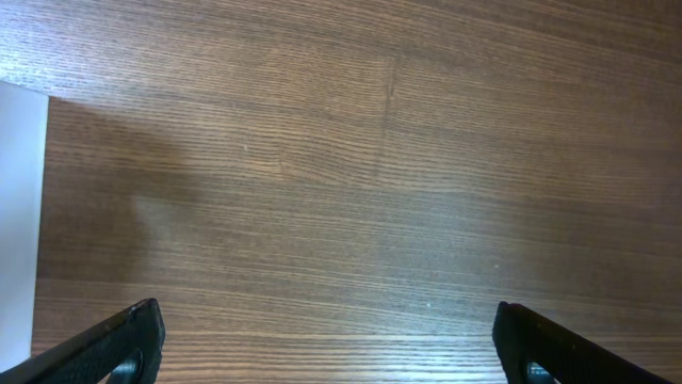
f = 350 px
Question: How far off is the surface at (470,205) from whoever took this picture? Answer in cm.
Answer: 28.7 cm.

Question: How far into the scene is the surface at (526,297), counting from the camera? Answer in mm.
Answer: Around 302 mm.

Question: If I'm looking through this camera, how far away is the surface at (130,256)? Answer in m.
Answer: I'd say 0.247 m.

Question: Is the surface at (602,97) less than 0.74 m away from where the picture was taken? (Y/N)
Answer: Y

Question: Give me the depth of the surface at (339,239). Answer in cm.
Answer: About 27.1 cm.

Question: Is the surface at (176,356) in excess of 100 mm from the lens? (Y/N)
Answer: Y

